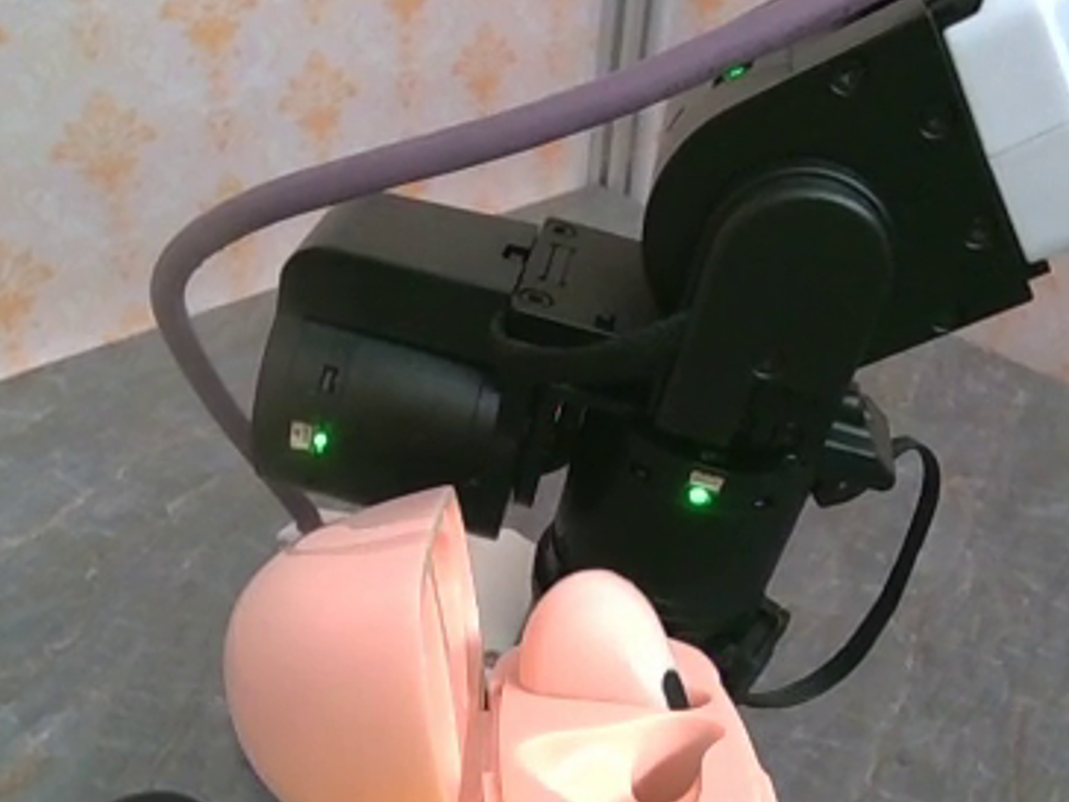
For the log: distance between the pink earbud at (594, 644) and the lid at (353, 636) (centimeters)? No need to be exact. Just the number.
3

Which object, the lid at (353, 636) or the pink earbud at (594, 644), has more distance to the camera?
pink earbud

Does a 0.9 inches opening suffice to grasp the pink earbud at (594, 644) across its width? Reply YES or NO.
YES

